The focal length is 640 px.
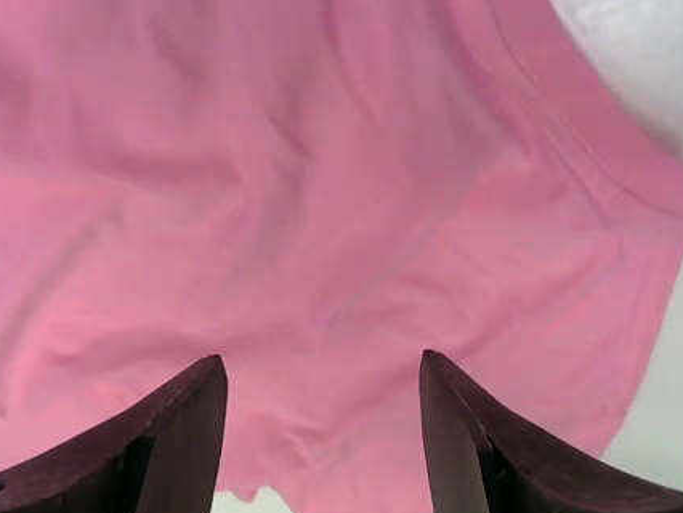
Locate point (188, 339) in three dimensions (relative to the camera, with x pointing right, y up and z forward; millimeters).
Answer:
(-71, -38, 292)

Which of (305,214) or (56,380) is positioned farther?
(56,380)

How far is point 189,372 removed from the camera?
5.19 inches

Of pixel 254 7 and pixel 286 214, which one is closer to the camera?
pixel 254 7

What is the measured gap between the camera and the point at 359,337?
0.285 m

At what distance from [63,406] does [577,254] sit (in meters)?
0.265

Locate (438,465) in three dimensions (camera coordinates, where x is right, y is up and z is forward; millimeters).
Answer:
(18, -39, 116)

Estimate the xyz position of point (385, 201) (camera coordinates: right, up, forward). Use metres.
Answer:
(0.016, 0.020, 0.235)

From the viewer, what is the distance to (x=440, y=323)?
274 mm

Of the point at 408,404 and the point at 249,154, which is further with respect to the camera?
the point at 408,404

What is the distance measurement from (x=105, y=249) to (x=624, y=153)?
202 millimetres

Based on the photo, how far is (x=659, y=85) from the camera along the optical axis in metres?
0.200

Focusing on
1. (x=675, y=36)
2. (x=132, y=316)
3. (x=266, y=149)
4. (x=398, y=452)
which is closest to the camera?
(x=675, y=36)

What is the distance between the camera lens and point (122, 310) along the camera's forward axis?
0.926ft

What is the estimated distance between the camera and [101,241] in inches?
10.22

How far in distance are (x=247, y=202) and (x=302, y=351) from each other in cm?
8.5

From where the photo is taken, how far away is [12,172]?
0.790ft

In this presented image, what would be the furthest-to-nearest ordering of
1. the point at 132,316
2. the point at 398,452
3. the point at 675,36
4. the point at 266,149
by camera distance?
the point at 398,452, the point at 132,316, the point at 266,149, the point at 675,36

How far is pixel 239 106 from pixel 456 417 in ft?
0.489

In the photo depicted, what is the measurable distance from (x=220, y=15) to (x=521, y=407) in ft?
0.735

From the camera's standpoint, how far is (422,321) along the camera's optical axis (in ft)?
0.899

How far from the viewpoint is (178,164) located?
9.24 inches

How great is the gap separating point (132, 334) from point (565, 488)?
0.827 feet
